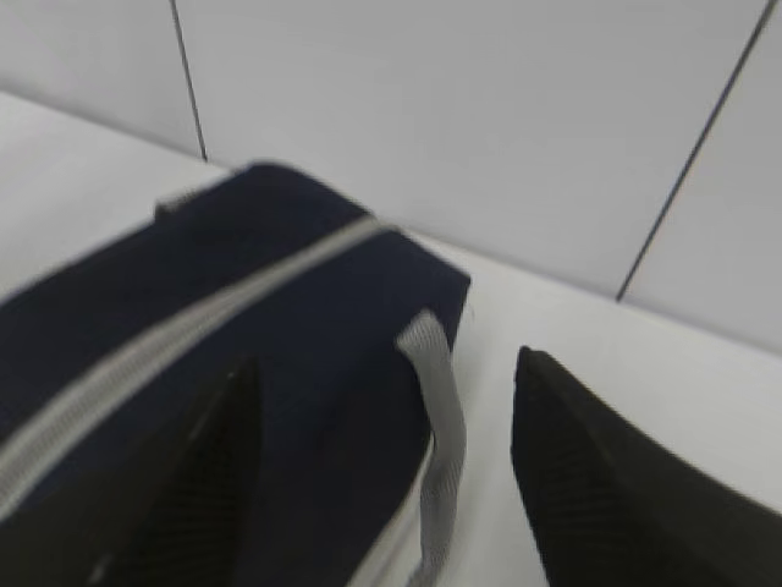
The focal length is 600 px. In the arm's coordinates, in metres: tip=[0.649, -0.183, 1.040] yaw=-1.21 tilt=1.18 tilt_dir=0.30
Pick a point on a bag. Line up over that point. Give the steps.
Bag: pixel (221, 405)
Going straight down, the gripper lands at: (337, 575)
Offset right in the picture ~ -0.030 m
Offset up in the picture ~ -0.013 m (measured in the arm's xy plane; from this camera angle, the point appears above the landing spot)
Picture right, in the arm's axes = (cos(yaw), sin(yaw)) = (cos(-1.21), sin(-1.21)) = (0.353, -0.936)
Picture up, in the arm's axes = (-sin(yaw), cos(yaw)) = (0.936, 0.353)
Move = offset right * picture right + offset up * picture up = -0.030 * (0.353, -0.936) + (-0.013) * (0.936, 0.353) = (-0.023, 0.023) m
Target = tip + move = (0.649, -0.183) + (-0.023, 0.023) = (0.626, -0.160) m
Distance to move = sqrt((-0.023)**2 + 0.023**2) = 0.033 m
Already lined up (within 0.02 m)? 0.033 >= 0.02, so no
